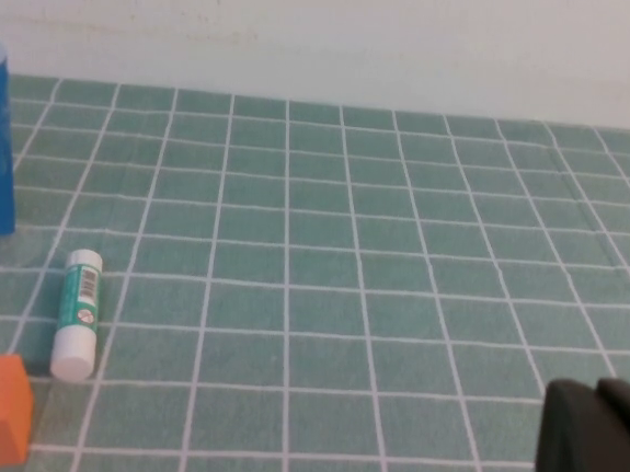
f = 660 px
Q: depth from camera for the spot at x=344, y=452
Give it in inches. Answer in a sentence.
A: The distance from the camera to the spot at x=344, y=452 is 12.4 in.
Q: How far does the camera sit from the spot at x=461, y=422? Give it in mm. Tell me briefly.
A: The spot at x=461, y=422 sits 340 mm from the camera.
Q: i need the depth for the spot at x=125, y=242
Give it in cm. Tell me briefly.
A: The spot at x=125, y=242 sits 40.4 cm from the camera.
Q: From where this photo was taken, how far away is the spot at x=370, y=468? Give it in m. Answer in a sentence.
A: The z-distance from the camera to the spot at x=370, y=468 is 0.313 m.
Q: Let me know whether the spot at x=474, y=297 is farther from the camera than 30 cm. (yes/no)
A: Yes
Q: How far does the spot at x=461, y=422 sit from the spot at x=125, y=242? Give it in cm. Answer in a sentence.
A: A straight line from the spot at x=125, y=242 to the spot at x=461, y=422 would be 22.1 cm long.
